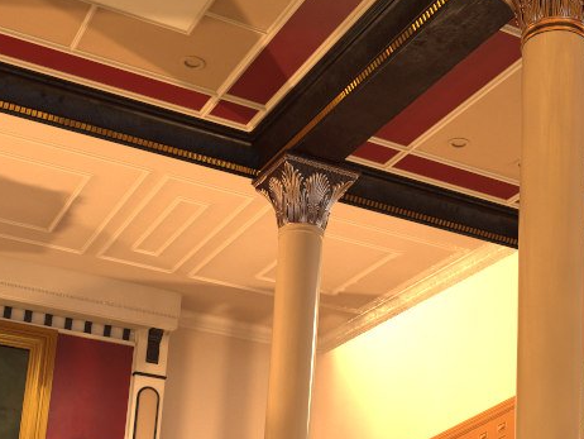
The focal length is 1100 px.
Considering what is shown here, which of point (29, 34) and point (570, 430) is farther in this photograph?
point (29, 34)

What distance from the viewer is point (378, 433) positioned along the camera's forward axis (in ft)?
47.0

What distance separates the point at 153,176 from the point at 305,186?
2.03 metres

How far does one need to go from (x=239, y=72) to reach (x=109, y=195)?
289 centimetres

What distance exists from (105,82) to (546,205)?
4.11 meters

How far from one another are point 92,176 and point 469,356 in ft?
23.0

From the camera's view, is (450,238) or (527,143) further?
(450,238)

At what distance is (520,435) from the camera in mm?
5266

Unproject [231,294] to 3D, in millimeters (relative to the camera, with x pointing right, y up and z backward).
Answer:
(-695, -879, -13030)

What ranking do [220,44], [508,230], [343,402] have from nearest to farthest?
[220,44] < [508,230] < [343,402]

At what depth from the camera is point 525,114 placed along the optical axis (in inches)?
235

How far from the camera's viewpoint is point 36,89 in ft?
28.2

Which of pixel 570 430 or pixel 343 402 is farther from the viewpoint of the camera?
pixel 343 402

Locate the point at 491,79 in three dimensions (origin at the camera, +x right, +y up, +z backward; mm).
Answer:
(1428, 995, -8192)

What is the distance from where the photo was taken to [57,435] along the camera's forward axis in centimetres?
1227

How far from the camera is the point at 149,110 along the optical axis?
885 centimetres

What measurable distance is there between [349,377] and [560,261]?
9.11 metres

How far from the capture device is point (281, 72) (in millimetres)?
8310

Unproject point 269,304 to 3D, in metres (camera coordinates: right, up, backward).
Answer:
(-0.26, -1.02, -13.27)

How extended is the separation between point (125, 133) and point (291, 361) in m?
2.20

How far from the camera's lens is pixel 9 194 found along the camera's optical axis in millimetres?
10843

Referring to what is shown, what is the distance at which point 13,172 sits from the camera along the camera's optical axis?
10400mm

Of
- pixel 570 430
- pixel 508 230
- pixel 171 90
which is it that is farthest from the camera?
pixel 508 230
